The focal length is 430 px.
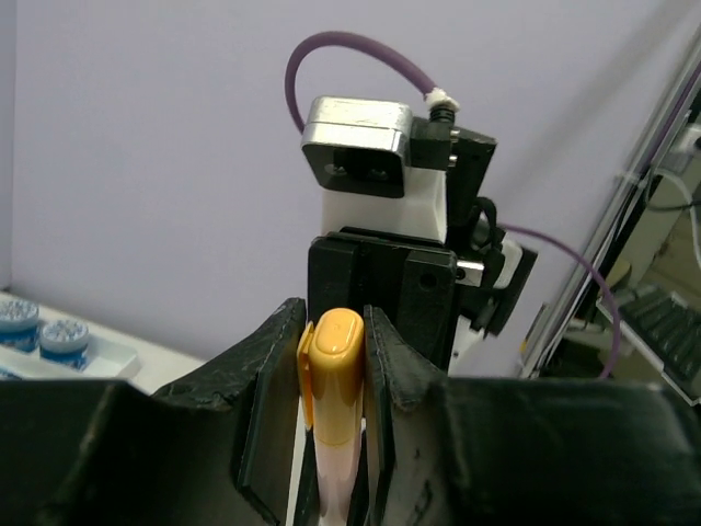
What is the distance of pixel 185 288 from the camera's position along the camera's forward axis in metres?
0.808

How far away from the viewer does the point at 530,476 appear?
0.030 meters

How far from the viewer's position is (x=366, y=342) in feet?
0.361

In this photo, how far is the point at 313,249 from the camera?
0.597 feet

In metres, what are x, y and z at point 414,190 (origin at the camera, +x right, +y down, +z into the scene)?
(0.028, -0.034, 0.188)

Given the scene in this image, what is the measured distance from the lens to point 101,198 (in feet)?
2.529

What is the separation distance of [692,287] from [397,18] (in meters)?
2.699

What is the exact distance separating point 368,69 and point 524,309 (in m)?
0.468

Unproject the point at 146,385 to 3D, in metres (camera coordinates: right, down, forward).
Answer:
(-0.330, 0.191, 0.691)

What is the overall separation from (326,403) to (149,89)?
738 millimetres

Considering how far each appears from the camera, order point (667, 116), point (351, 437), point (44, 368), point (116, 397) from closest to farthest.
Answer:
point (116, 397) < point (351, 437) < point (667, 116) < point (44, 368)

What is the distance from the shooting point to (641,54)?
0.582 m

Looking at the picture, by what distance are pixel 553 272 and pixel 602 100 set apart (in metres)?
0.269

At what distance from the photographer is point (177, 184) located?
0.744 metres

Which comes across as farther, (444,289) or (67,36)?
(67,36)

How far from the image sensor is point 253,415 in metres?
0.076

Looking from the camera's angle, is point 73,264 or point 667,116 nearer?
point 667,116

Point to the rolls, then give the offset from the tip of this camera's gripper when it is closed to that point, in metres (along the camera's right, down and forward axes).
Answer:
(65, 334), offset (-0.424, 0.085, 0.492)
